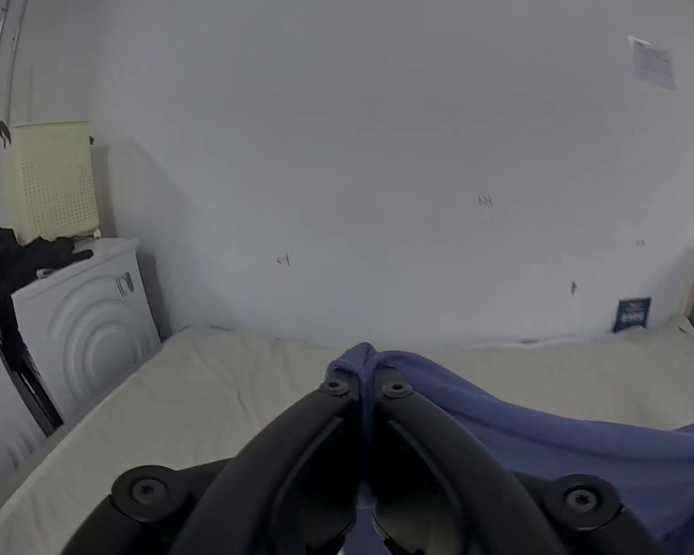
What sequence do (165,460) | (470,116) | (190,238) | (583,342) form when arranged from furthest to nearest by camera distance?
(190,238) > (583,342) > (470,116) > (165,460)

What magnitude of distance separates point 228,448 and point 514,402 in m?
0.679

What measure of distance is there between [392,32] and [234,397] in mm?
1094

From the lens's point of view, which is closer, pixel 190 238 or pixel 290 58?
pixel 290 58

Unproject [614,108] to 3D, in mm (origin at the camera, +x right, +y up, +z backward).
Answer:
(821, 490, -597)

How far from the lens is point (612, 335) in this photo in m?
0.816

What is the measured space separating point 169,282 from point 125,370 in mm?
412

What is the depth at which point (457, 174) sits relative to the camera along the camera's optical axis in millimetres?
798

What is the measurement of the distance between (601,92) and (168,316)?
73.01 inches

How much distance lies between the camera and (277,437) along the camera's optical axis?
0.072 meters

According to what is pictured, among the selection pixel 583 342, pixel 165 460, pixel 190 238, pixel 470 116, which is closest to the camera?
pixel 165 460

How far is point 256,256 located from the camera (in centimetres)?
103.5

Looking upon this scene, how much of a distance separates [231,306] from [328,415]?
1.144 meters

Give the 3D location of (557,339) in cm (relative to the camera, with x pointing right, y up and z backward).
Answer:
(70.6, -23.6, -88.4)

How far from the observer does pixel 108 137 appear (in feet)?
3.328

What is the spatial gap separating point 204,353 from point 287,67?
3.049 ft

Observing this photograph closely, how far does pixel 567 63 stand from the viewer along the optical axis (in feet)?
1.932

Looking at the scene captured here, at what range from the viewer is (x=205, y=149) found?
36.74 inches

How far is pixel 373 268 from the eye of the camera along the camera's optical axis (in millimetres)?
954

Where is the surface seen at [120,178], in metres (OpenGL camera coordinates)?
(-0.995, 0.383, -1.069)

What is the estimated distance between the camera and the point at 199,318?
1205mm

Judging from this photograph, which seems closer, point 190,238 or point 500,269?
point 500,269
